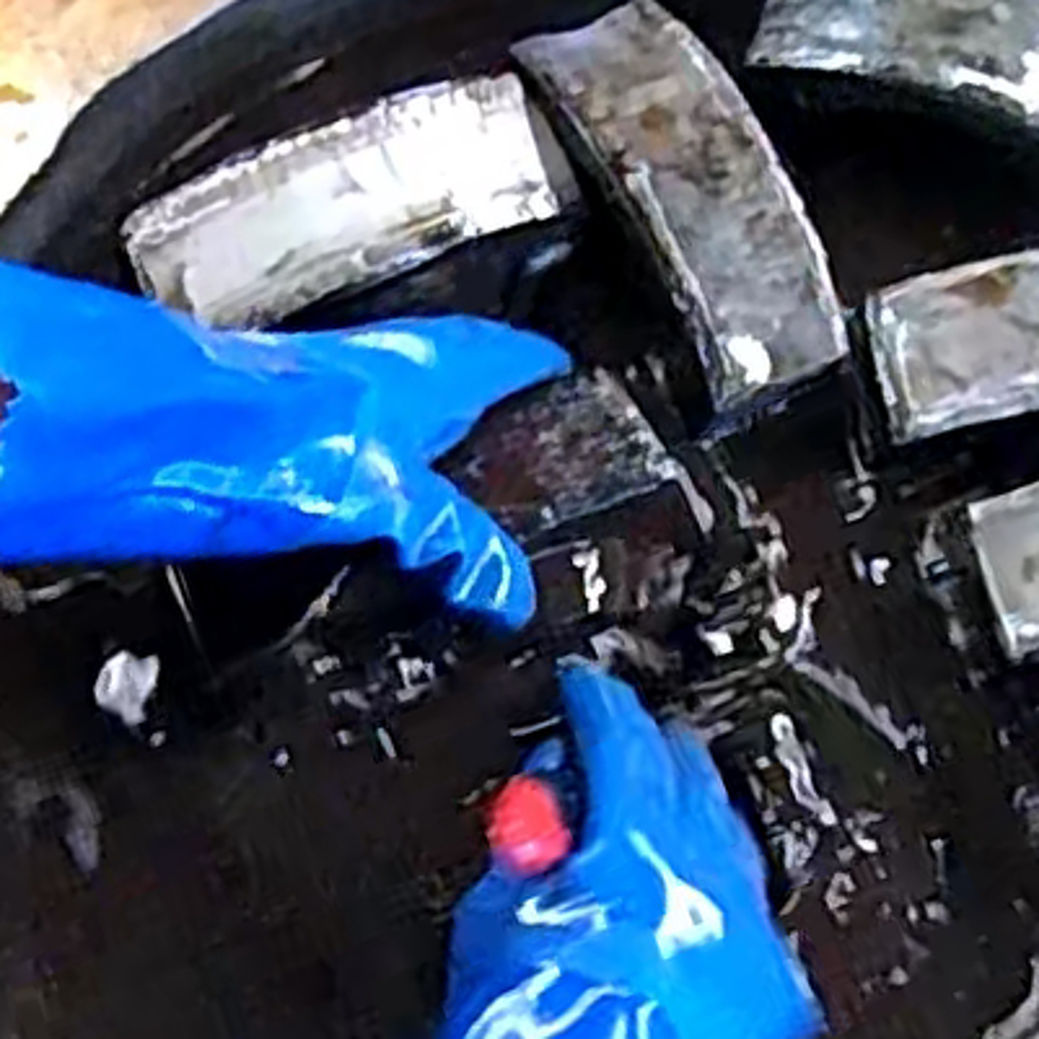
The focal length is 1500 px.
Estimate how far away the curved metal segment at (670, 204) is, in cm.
53.7
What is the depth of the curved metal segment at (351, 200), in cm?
52.7
